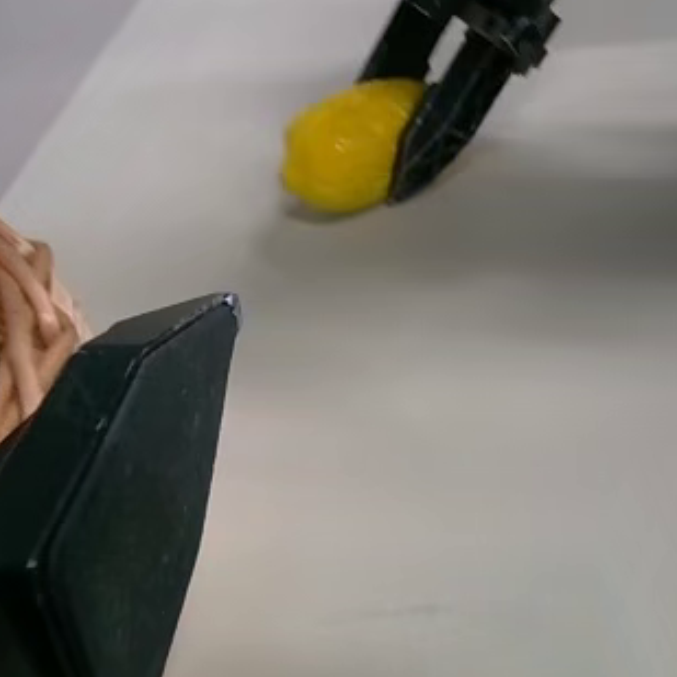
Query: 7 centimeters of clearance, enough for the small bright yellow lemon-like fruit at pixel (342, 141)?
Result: Yes.
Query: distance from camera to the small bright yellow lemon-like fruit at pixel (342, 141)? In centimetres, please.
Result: It's roughly 34.1 centimeters from the lens.
